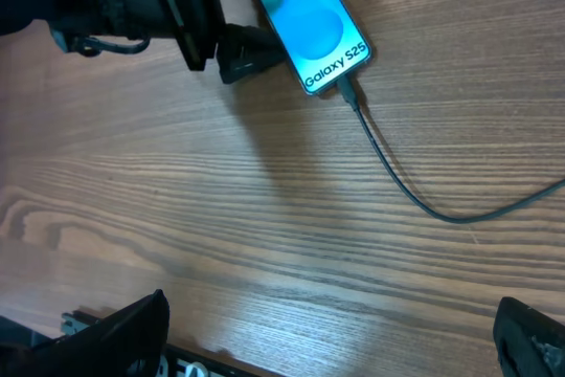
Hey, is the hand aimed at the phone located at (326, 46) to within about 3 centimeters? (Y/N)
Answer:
N.
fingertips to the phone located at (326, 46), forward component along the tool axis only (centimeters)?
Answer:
About 26.3 centimeters.
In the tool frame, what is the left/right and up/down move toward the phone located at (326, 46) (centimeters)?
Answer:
Left 0.6 centimeters / up 6.0 centimeters.
